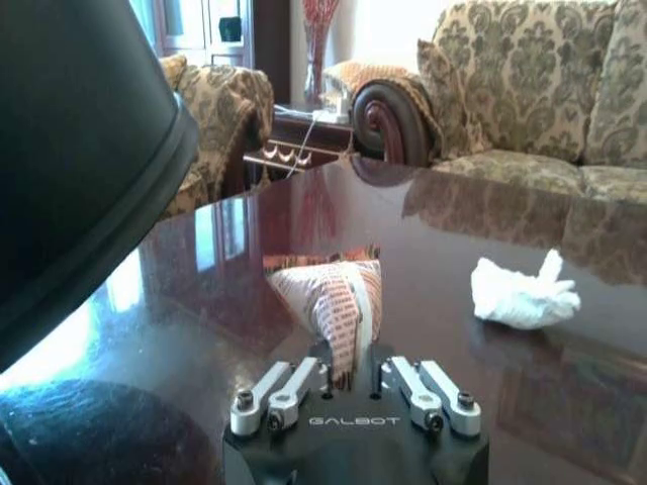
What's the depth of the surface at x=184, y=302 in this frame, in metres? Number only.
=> 0.321
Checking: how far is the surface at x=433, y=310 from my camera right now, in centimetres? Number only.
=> 32.6
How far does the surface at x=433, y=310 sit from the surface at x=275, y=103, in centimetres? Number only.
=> 237.2
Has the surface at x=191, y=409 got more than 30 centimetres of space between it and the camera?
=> No
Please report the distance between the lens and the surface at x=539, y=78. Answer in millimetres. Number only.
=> 1494
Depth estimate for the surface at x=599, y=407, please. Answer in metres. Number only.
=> 0.236
